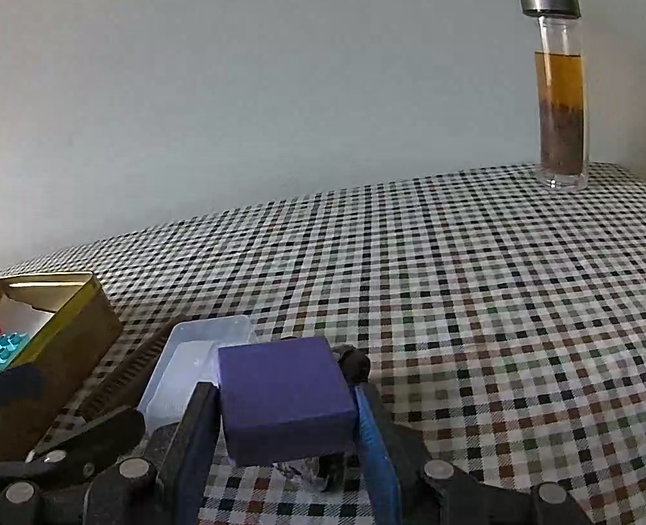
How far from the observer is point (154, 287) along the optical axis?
0.33 meters

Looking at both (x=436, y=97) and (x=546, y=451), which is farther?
(x=436, y=97)

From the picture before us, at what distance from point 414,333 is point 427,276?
0.06 m

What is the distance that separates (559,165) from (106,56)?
51.8 centimetres

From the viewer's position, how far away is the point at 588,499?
113 millimetres

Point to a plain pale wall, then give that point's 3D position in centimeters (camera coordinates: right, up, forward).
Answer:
(215, 74), at (-11.3, 20.8, 38.6)

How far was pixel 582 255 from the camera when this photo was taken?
0.26m

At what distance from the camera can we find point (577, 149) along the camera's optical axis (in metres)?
0.34

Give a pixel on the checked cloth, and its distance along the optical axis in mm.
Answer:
(503, 312), 223 mm

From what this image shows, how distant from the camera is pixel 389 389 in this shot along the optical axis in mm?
190

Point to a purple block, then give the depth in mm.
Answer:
[285,402], 98 mm

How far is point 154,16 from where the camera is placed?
34.7cm

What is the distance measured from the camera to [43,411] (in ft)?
0.62

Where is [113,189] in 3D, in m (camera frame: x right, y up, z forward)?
(-0.272, 0.100, 0.457)

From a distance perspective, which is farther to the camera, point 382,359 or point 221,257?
point 221,257

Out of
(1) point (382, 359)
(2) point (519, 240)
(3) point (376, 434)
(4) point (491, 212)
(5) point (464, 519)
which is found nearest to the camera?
(5) point (464, 519)

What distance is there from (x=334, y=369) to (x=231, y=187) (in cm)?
38.3

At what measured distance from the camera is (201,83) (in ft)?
1.28

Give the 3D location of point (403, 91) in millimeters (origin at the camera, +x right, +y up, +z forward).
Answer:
(89, 184, 391)

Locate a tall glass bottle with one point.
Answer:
[559, 94]

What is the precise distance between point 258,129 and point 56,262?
1.069 ft
